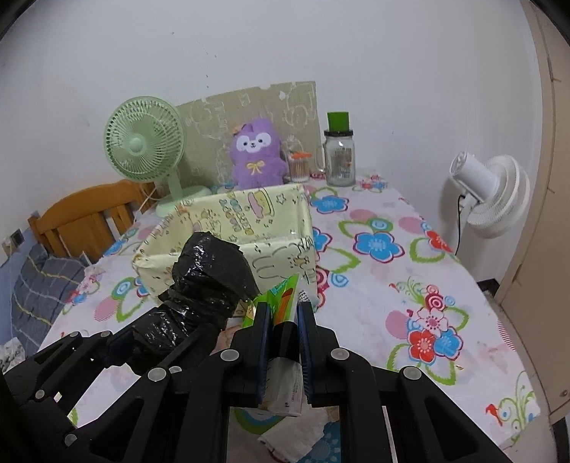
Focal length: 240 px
Of pixel 447,290 and pixel 326,392, the camera is farther from pixel 447,290.
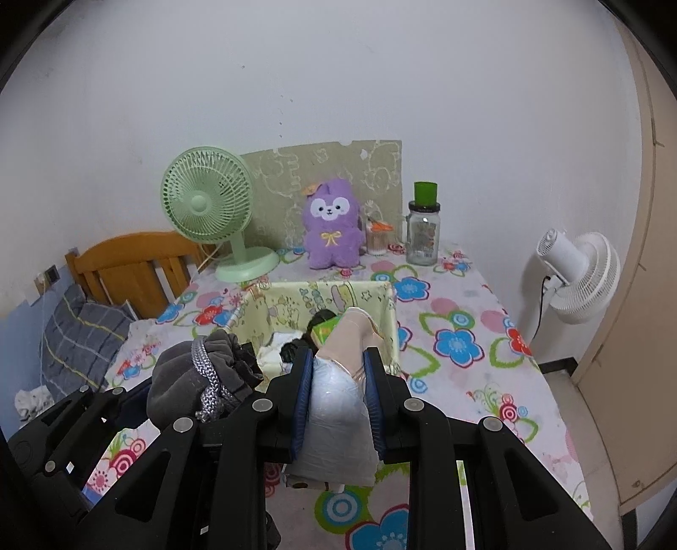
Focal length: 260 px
Of pixel 366,308 and pixel 545,200, the camera is farther from pixel 545,200.
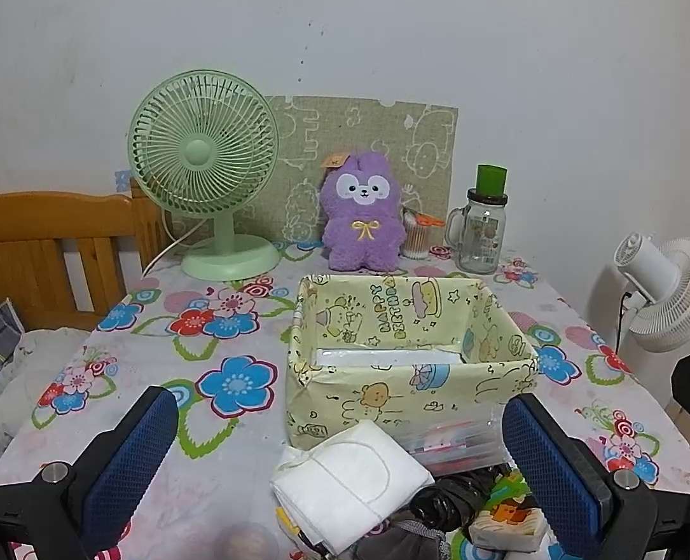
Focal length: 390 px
Of pixel 80,204 and pixel 191,403, the camera is farther from pixel 80,204.
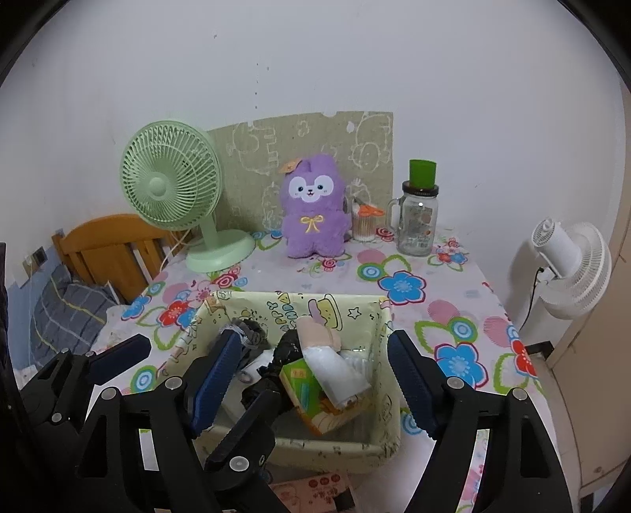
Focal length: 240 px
Of pixel 352,333 and pixel 293,395, the camera is farther from pixel 352,333.
